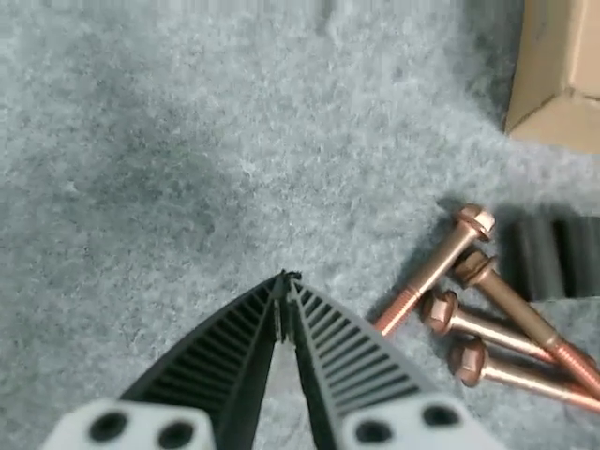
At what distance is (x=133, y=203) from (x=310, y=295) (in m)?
0.12

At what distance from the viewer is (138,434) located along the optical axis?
0.232 ft

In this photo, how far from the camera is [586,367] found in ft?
0.57

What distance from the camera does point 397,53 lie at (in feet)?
0.70

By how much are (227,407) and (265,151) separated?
0.473 feet

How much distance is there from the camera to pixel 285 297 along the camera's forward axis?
124 mm

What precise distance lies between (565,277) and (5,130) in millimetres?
274

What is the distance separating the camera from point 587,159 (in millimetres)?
201

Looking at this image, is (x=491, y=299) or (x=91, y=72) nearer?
(x=491, y=299)

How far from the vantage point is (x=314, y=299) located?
117 mm

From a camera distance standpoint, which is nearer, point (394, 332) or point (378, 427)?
point (378, 427)

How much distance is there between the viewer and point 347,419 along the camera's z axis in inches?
2.95

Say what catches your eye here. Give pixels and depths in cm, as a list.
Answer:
- bolts (429,274): 18.6 cm

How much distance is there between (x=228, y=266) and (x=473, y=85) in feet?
0.49

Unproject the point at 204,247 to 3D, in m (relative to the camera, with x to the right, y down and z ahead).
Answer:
(-0.046, 0.011, 0.202)

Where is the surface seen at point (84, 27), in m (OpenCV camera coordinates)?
(-0.113, -0.103, 0.221)

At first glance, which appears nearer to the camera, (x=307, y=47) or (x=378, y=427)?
(x=378, y=427)

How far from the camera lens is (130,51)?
21.8cm
